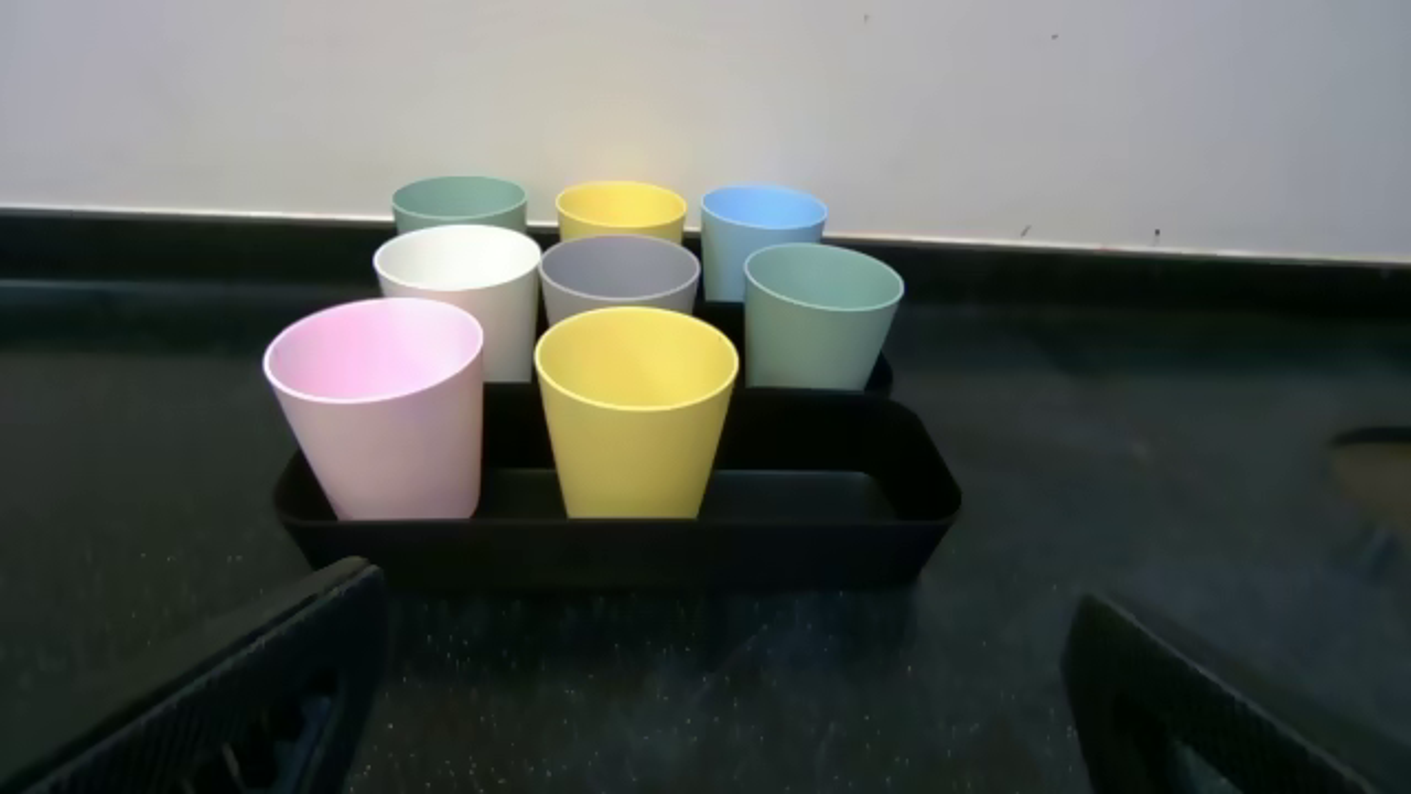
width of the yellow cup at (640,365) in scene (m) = 0.06
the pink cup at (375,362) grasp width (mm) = 65
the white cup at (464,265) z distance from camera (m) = 0.36
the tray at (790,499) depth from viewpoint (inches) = 13
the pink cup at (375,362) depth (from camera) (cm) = 28
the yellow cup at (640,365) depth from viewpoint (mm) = 295
